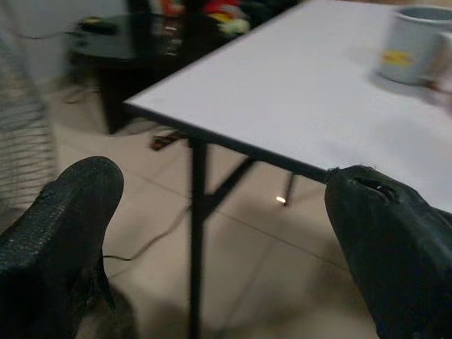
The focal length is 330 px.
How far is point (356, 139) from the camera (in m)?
0.33
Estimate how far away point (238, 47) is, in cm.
53.1
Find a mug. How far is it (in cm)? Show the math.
Pixel: (417, 44)
Edges: (403, 83), (427, 6)
Apparent span = sqrt((427 - 403)^2 + (83 - 6)^2) = 81 px
Physical span: about 9.2 cm
Distance = focal length * physical span / apparent span = 330 * 9.2 / 81 = 37.5 cm
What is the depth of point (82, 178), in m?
0.08
